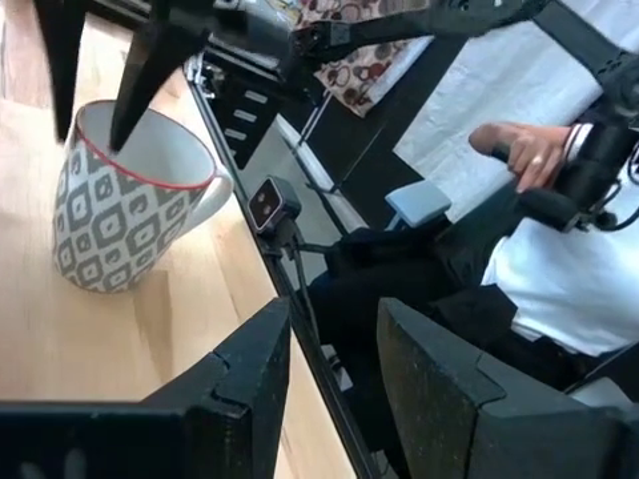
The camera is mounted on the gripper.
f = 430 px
Tell me the distance from the viewpoint to the spot at pixel (368, 105). In inches, please. Roughly is fine. Answer in JSON. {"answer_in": 101}
Tell me the distance from the viewpoint to the spot at pixel (248, 99). In inches, please. Roughly is fine. Answer in JSON. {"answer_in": 32}
Tell me the distance from the viewpoint to the spot at pixel (392, 314). In inches, please. Roughly is fine. Answer in JSON. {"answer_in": 4}
